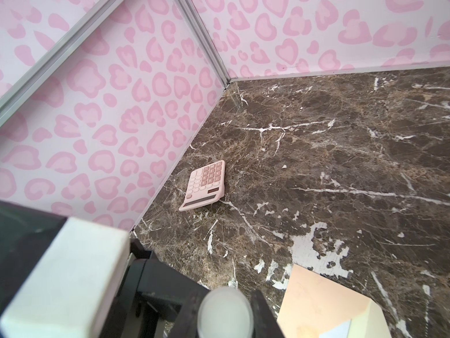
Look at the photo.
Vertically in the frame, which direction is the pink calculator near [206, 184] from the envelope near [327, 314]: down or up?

Up.

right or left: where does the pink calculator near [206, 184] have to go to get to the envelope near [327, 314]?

Right.

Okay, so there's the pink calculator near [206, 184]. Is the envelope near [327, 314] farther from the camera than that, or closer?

Closer.

